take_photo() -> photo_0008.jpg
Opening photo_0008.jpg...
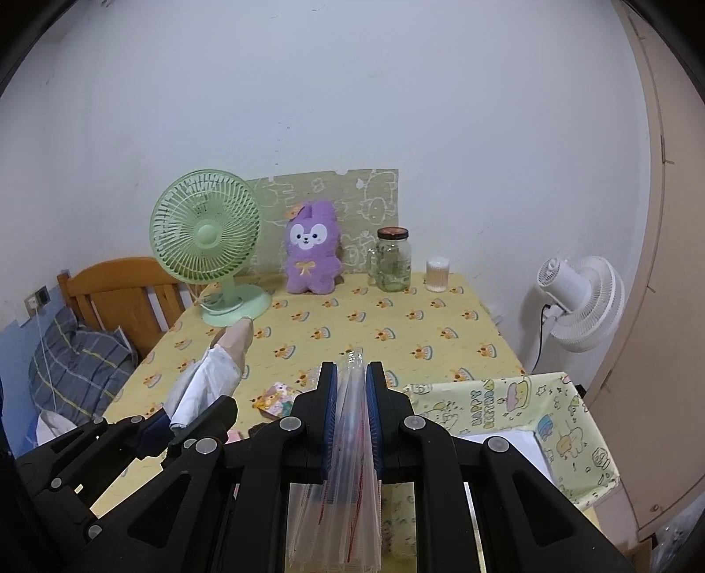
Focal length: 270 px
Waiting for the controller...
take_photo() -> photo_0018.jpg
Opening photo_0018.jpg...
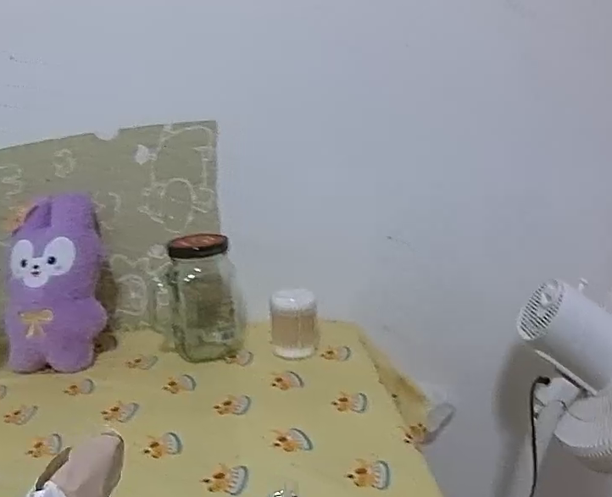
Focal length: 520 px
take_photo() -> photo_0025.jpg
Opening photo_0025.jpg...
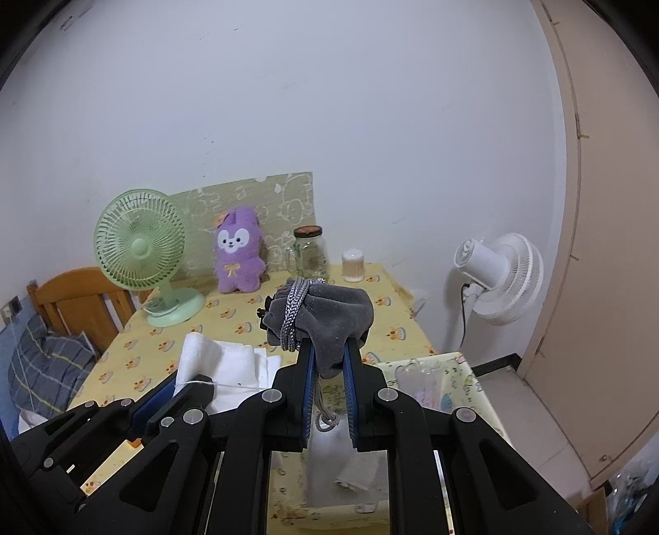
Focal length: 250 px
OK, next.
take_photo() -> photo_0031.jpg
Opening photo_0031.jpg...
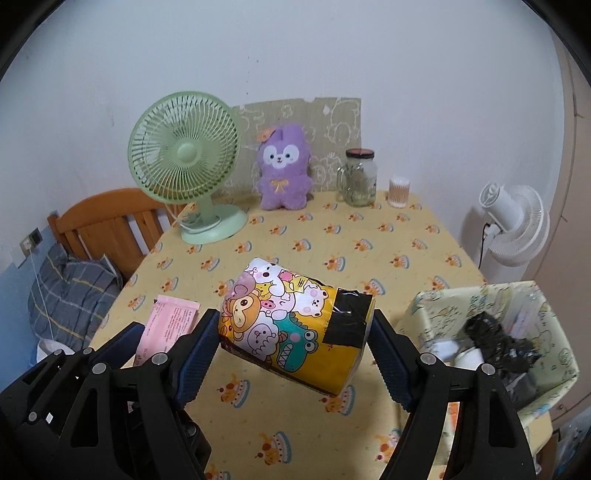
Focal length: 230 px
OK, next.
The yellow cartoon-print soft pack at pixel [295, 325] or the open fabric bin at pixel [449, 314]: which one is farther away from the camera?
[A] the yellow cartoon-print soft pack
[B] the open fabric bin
B

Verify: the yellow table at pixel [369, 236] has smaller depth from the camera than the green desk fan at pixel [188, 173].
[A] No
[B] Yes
A

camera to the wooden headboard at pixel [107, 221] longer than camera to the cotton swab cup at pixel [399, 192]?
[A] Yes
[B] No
A

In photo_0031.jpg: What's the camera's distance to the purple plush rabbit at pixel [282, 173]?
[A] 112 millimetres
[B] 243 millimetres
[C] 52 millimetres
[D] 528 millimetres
D

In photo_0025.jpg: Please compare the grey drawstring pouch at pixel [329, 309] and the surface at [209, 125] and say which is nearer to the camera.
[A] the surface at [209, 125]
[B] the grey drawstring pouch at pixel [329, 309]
B

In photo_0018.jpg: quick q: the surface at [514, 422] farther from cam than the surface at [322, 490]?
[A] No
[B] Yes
B

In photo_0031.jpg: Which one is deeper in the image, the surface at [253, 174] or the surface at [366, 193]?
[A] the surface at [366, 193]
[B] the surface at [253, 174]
B

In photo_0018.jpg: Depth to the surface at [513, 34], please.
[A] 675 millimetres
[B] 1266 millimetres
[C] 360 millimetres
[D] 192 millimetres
A

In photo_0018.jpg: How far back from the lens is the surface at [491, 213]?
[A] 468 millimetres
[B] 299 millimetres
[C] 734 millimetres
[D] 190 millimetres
C

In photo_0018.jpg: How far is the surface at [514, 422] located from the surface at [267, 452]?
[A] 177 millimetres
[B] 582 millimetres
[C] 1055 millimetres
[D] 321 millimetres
B

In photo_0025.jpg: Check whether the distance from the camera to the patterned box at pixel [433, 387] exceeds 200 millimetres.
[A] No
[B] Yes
B

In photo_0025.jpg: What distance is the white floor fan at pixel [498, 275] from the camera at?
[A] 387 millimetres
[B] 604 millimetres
B

